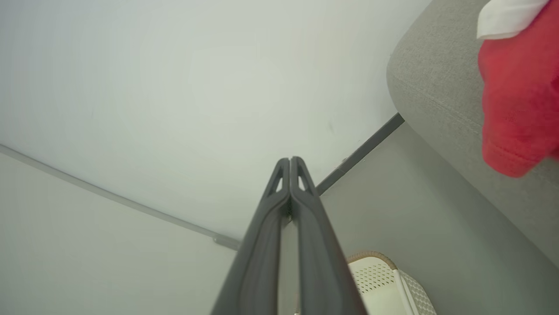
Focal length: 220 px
From the lens, pixel (x=400, y=85) is about 38 cm away.
The camera sees pixel (x=114, y=198) at a depth of 94 cm.
Of pixel (x=53, y=229) and pixel (x=445, y=134), the camera is farther from pixel (x=53, y=229).
From where the picture was taken, pixel (x=67, y=251) is about 70 cm away.
Of pixel (x=336, y=80) and pixel (x=131, y=155), the one sitting further away is pixel (x=131, y=155).
